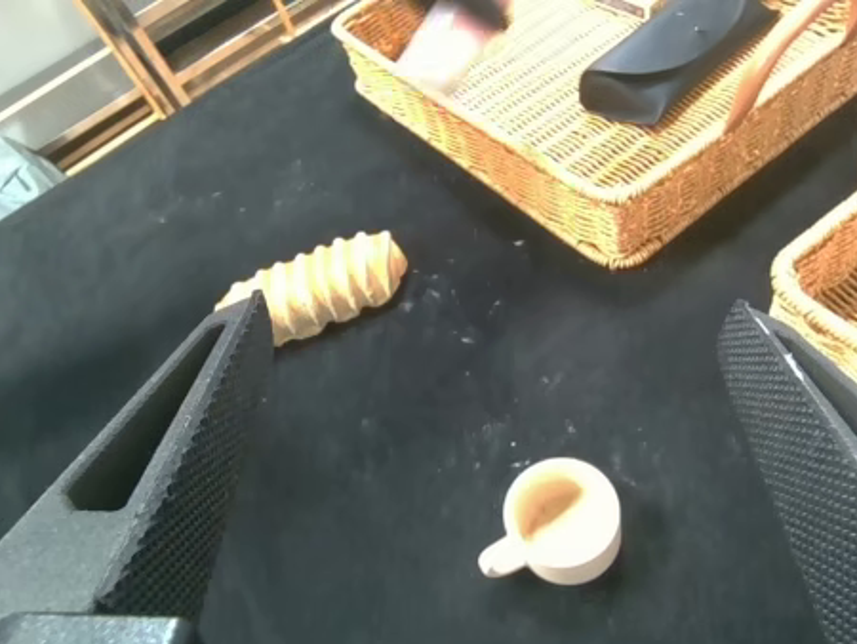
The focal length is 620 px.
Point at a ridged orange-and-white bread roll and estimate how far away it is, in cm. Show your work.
Position in the image: (341, 279)
Opposite edges: (300, 256), (327, 323)
Apparent size = √((327 - 300)² + (323 - 256)²) = 72 px
True size ≈ 5.4 cm
Depth = focal length × true size / apparent size = 620 × 5.4 / 72 = 46.5 cm
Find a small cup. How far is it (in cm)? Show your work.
Position in the image: (574, 536)
Opposite edges: (546, 580), (559, 457)
Apparent size = √((559 - 546)² + (580 - 457)²) = 124 px
True size ≈ 6.1 cm
Depth = focal length × true size / apparent size = 620 × 6.1 / 124 = 30.5 cm
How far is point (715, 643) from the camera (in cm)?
28.3
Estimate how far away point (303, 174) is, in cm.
58.6
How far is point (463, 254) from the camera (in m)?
0.472
